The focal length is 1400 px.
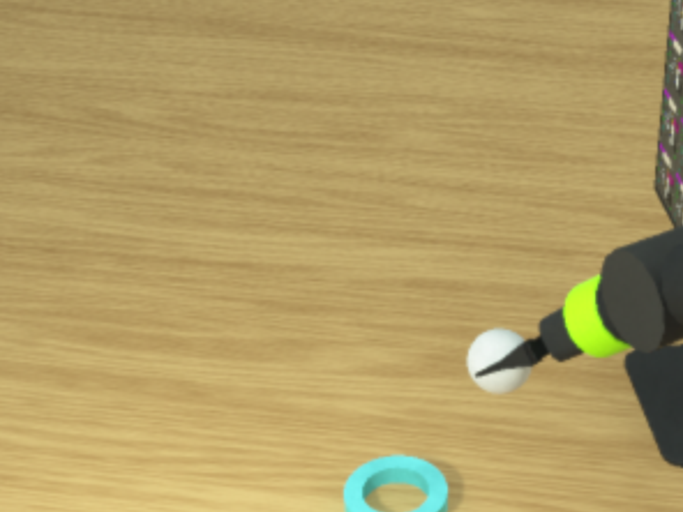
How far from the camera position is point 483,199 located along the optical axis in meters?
2.090

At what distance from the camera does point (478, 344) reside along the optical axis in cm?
136.7

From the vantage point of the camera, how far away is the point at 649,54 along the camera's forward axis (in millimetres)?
2458

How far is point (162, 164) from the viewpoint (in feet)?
7.282

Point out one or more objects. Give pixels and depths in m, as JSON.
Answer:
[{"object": "ball", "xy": [492, 354], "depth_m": 1.353}]

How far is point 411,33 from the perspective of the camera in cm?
256.6

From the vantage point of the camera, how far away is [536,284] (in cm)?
190.2
